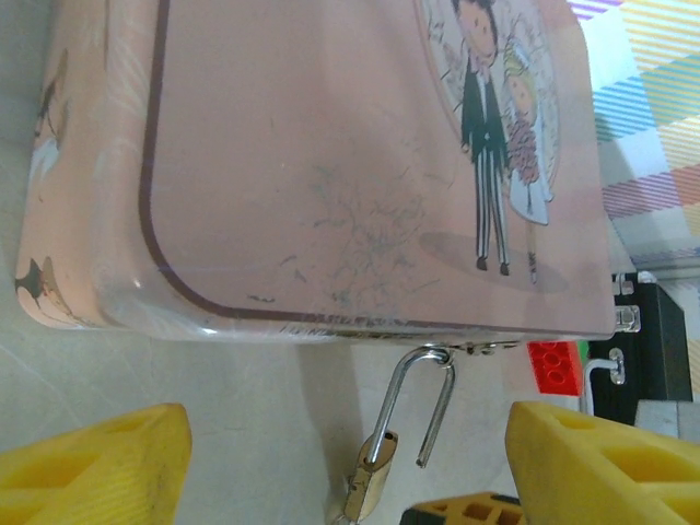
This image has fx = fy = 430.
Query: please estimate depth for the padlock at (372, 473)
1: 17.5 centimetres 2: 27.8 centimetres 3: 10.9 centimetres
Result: 1
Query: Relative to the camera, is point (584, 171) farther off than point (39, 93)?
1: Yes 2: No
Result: 1
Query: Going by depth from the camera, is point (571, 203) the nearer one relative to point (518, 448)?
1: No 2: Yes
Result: 1
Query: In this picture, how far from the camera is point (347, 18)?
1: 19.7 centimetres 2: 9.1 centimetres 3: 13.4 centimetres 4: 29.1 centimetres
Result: 2
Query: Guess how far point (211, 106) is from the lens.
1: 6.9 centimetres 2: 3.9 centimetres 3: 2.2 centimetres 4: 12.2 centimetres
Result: 1
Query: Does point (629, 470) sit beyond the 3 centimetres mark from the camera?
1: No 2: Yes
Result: 2
